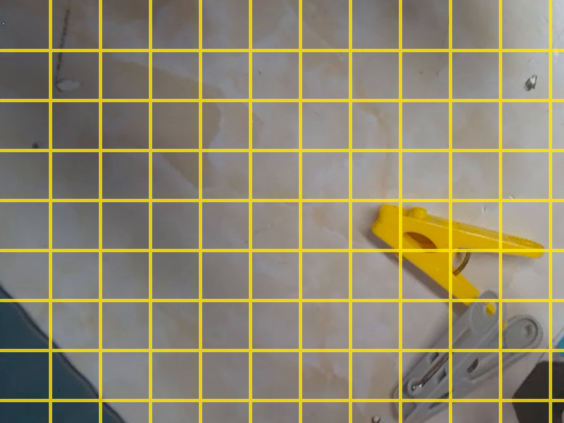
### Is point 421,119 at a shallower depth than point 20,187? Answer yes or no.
yes

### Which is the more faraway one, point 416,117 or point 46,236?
point 46,236

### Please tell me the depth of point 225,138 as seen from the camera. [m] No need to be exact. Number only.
0.18

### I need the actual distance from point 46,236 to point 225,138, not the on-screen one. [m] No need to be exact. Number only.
0.07

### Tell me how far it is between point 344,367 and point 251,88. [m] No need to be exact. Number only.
0.10

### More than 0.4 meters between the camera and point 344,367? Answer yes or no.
no

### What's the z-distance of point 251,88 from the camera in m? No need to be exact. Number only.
0.17

